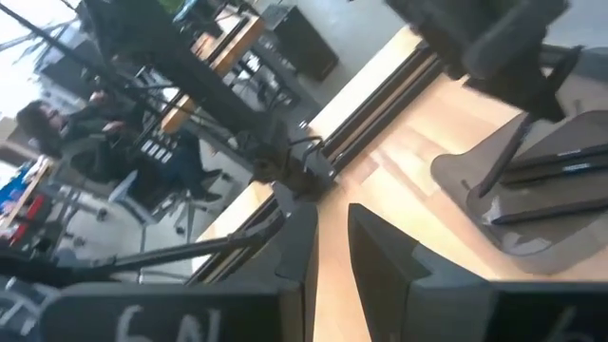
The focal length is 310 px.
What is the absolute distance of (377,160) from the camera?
1.706 feet

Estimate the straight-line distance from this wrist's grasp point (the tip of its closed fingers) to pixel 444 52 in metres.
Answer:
0.218

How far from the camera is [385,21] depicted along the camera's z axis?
2334 millimetres

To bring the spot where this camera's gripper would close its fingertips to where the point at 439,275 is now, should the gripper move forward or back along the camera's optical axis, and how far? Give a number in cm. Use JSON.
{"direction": "back", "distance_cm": 4.7}

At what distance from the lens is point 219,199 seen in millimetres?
2382

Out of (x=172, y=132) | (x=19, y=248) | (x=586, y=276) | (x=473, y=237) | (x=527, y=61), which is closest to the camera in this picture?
(x=527, y=61)

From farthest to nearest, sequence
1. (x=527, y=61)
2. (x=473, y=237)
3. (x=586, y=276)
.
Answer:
(x=473, y=237) → (x=586, y=276) → (x=527, y=61)

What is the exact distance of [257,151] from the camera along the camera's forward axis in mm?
476

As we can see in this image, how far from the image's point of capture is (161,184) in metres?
1.966

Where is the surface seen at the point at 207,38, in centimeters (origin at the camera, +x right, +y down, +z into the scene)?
(-61.9, -84.7, 199.5)

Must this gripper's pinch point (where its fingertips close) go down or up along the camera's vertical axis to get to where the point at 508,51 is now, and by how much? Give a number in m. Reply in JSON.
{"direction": "up", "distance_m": 0.091}

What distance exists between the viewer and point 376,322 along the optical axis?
0.078 m

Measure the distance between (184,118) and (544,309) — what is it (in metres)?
1.850

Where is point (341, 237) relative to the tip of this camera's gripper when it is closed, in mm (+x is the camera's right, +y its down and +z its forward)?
(50, 88, 376)

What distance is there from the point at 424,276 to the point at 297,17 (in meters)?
2.426

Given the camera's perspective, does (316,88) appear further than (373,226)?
Yes

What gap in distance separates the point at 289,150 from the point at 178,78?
203 mm

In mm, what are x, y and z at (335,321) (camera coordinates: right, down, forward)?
(44, 205, 415)

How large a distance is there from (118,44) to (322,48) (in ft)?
7.313

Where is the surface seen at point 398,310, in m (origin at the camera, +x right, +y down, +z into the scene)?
(0.020, 0.030, 0.065)

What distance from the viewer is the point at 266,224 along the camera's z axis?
590mm

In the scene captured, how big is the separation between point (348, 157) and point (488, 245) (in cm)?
27.2

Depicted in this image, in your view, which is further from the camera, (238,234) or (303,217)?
(238,234)

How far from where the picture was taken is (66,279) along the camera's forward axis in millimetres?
494

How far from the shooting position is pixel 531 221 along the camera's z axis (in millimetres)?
326

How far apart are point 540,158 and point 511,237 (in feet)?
0.326

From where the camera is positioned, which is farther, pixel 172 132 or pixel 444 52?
pixel 172 132
